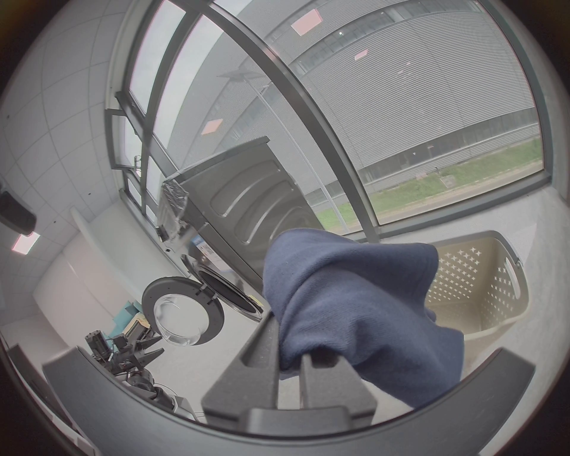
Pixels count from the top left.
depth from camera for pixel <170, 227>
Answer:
32.9 cm
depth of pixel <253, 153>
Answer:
43.7 cm
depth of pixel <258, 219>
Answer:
39.4 cm
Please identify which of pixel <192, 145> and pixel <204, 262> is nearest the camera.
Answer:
pixel <204, 262>
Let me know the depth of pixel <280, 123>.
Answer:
77.8 cm
